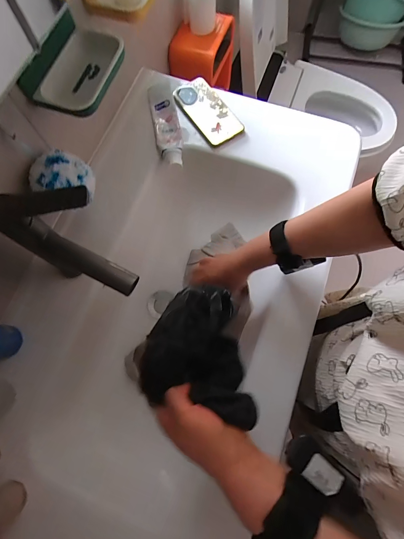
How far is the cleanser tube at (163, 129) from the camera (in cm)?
58.3
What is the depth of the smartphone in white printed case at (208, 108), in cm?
58.7
